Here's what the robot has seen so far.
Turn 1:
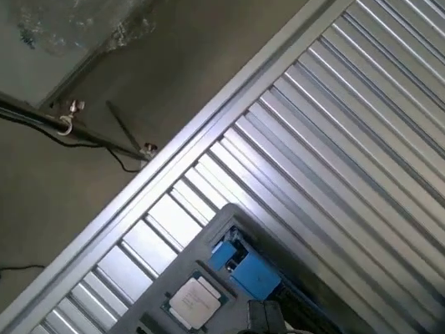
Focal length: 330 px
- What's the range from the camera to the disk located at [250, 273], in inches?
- 7.6 inches.
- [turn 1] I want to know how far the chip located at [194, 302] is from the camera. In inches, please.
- 12.8 inches.
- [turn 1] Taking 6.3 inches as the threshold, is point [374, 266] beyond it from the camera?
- Yep.
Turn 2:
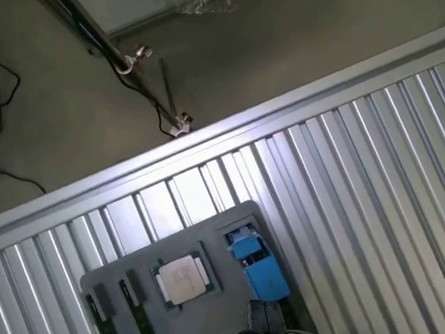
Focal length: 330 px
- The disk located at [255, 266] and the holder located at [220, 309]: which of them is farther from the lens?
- The holder.
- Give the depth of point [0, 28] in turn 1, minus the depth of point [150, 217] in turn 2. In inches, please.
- 30.2 inches.
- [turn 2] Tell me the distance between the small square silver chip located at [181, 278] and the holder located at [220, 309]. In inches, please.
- 2.1 inches.
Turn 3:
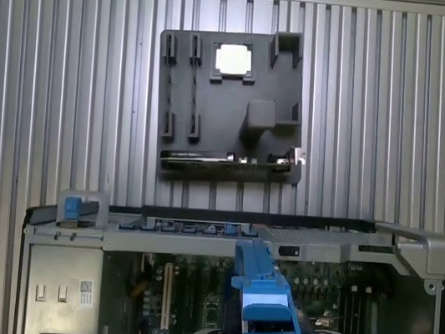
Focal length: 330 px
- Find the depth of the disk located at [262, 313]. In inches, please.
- 4.2 inches.
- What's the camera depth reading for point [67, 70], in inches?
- 19.0 inches.
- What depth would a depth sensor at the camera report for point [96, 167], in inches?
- 18.6 inches.
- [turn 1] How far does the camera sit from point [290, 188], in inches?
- 14.0 inches.
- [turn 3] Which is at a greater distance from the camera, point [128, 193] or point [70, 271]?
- Point [128, 193].
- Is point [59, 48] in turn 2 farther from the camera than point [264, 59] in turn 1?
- Yep.
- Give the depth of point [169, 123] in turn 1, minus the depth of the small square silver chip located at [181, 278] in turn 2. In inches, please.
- 35.8 inches.
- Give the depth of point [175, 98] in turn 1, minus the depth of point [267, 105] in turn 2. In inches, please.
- 34.7 inches.
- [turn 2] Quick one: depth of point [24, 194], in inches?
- 48.1 inches.
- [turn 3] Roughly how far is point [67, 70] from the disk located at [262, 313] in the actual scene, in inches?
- 18.9 inches.
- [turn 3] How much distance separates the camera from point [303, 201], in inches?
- 18.7 inches.
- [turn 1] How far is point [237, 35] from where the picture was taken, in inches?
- 50.0 inches.
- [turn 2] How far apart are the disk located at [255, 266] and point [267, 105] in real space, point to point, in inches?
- 8.6 inches.
